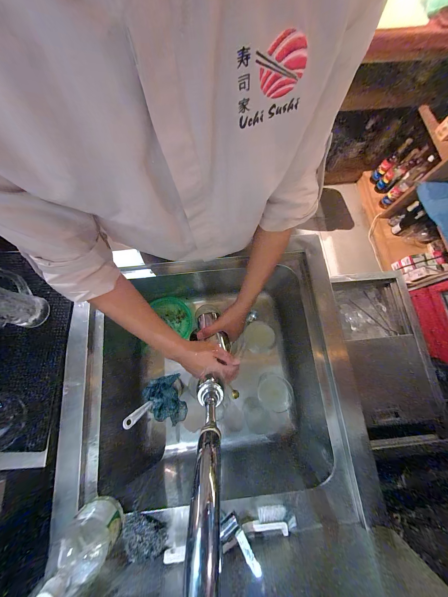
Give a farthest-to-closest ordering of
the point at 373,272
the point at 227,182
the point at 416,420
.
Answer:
the point at 373,272, the point at 416,420, the point at 227,182

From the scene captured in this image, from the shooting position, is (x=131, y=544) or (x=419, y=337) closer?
(x=131, y=544)

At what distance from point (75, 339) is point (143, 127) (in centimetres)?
47.6

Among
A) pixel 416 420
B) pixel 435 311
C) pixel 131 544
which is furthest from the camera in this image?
pixel 435 311

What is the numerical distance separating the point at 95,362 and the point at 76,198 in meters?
0.388

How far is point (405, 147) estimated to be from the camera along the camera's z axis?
117.2 centimetres

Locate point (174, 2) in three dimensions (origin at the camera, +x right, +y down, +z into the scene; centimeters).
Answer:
(-3.0, -18.1, 12.6)

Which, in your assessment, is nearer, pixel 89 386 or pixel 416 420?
pixel 89 386

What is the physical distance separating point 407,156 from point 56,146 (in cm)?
169.8

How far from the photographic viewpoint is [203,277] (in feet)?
2.528

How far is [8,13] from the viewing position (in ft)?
0.366

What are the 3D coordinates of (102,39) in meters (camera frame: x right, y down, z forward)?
(-0.075, -0.160, 0.127)

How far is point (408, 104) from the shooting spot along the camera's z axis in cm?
112.6

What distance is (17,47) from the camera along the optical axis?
0.398 feet

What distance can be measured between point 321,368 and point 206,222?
40.9 centimetres

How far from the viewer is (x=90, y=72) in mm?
137

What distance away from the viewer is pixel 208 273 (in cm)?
77.1

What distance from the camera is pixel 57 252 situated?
26.9 cm

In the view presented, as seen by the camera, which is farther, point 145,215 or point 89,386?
point 89,386

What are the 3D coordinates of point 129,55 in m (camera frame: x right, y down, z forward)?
(-0.063, -0.161, 0.136)

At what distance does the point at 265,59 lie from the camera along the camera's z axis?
0.160 metres

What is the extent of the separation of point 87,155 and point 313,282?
50.2cm

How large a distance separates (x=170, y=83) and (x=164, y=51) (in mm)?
17
